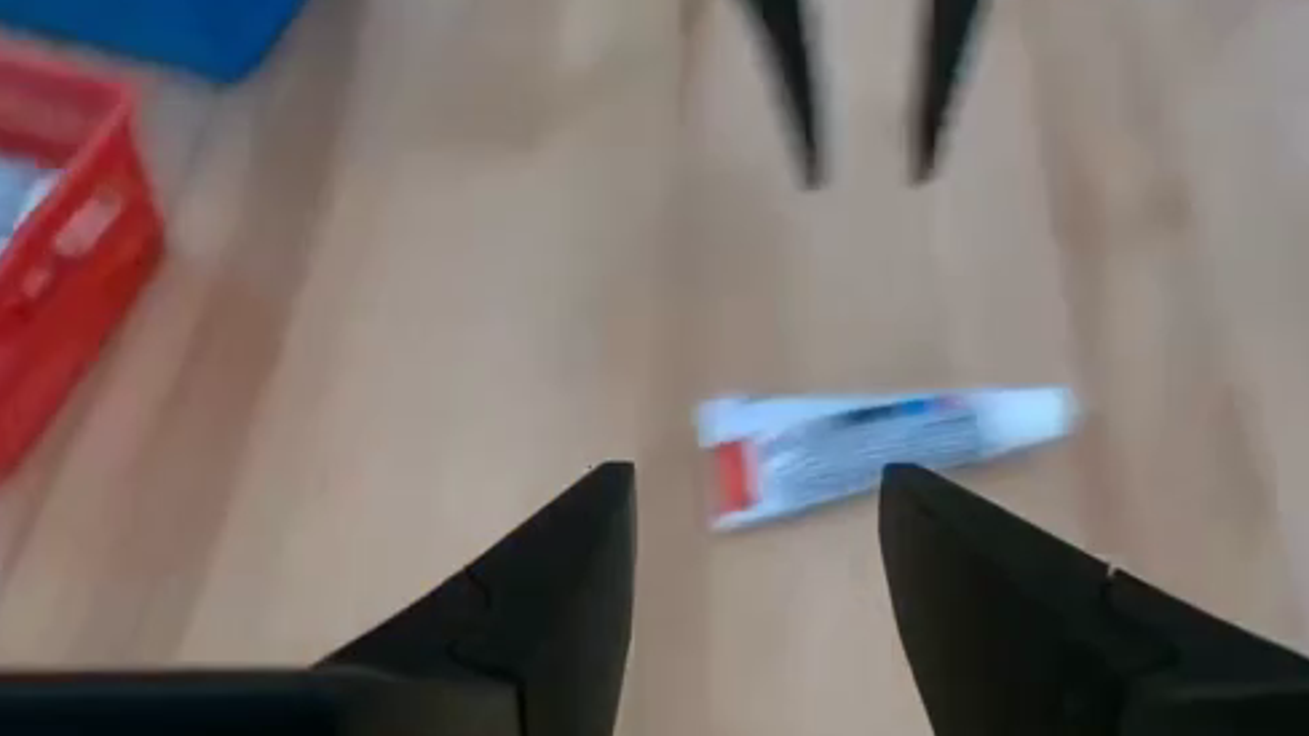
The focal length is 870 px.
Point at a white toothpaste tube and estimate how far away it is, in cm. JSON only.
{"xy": [799, 448], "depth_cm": 23.7}
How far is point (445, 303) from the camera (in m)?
0.268
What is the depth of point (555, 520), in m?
0.088
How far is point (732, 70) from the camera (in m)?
0.324
